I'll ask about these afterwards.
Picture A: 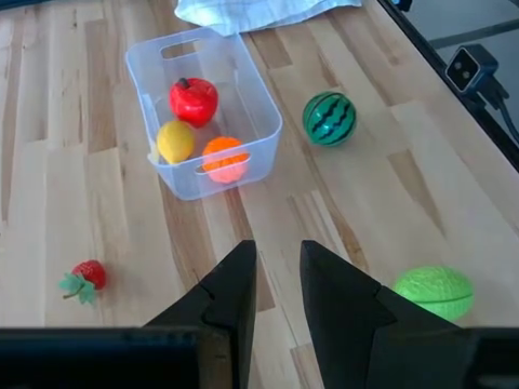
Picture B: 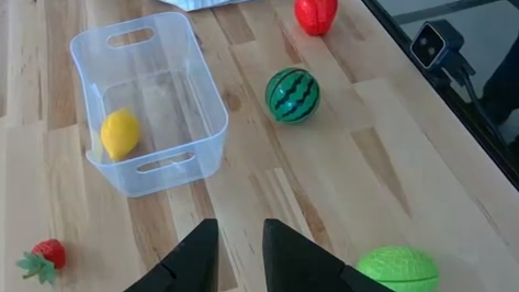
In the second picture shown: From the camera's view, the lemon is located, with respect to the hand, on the left.
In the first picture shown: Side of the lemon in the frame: left.
